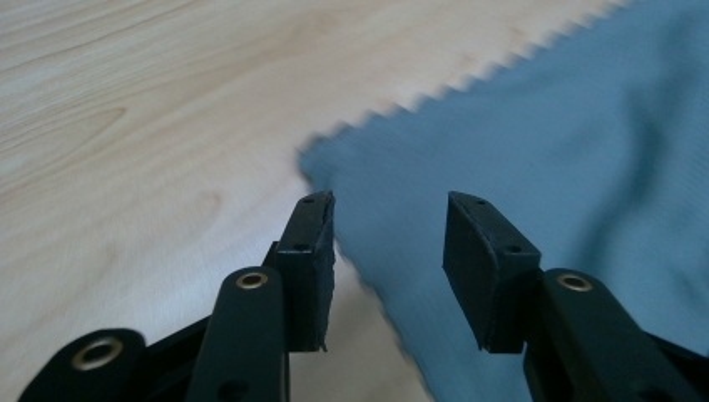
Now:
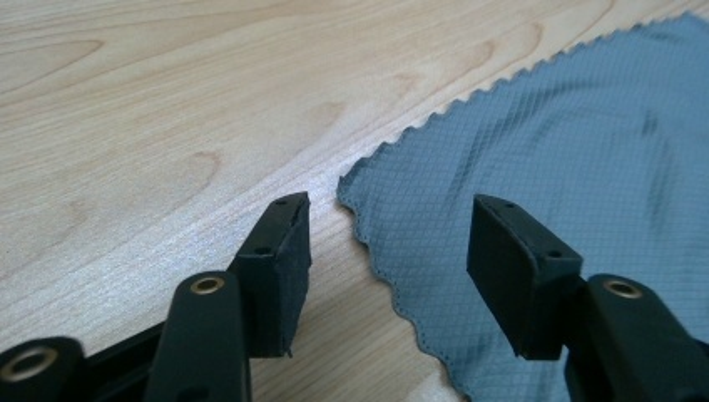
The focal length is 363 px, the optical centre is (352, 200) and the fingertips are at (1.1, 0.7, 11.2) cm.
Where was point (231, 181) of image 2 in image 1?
[230, 215]
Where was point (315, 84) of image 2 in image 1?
[302, 120]
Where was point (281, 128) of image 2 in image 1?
[273, 163]
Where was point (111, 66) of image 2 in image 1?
[132, 128]
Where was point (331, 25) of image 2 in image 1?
[316, 63]
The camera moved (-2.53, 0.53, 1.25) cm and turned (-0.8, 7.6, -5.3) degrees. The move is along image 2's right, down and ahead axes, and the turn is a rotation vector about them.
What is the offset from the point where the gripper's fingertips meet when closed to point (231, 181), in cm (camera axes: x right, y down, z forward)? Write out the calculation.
Match in image 1: (230, 215)
Lens distortion: small
Corrected for the turn = (230, 215) rotated by (0.8, -7.6, 5.3) degrees = (173, 196)
Disparity in x = 173 − 231 = -58 px
Pixels from centre = 173 − 352 = -179 px
Depth = (focal length × move right − pixels from centre × move ahead) ÷ disparity = (363 × (-2.53) − (-179) × 1.25) ÷ (-58) = (-918.39 − (-223.75)) ÷ (-58) = -694.64 ÷ (-58) = 12.0 cm
Right of the camera = (x − centre x) × depth ÷ focal length = (231 − 352) × 12.0 ÷ 363 = -4.0 cm
Down from the camera = (y − centre y) × depth ÷ focal length = (181 − 200) × 12.0 ÷ 363 = -0.6 cm
Offset = (right, down, depth) − fingertips = (-4.0, -0.6, 12.0) − (1.1, 0.7, 11.2) = (-5.1, -1.3, 0.8) cm
Is that point where the fingertips would close? no
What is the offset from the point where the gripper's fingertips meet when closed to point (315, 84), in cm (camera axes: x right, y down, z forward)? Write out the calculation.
Match in image 1: (302, 120)
Lens distortion: small
Corrected for the turn = (302, 120) rotated by (0.8, -7.6, 5.3) degrees = (260, 106)
Disparity in x = 260 − 315 = -55 px
Pixels from centre = 260 − 352 = -92 px
Depth = (focal length × move right − pixels from centre × move ahead) ÷ disparity = (363 × (-2.53) − (-92) × 1.25) ÷ (-55) = (-918.39 − (-115)) ÷ (-55) = -803.39 ÷ (-55) = 14.6 cm
Right of the camera = (x − centre x) × depth ÷ focal length = (315 − 352) × 14.6 ÷ 363 = -1.5 cm
Down from the camera = (y − centre y) × depth ÷ focal length = (84 − 200) × 14.6 ÷ 363 = -4.7 cm
Offset = (right, down, depth) − fingertips = (-1.5, -4.7, 14.6) − (1.1, 0.7, 11.2) = (-2.6, -5.4, 3.4) cm
Is that point where the fingertips would close? no
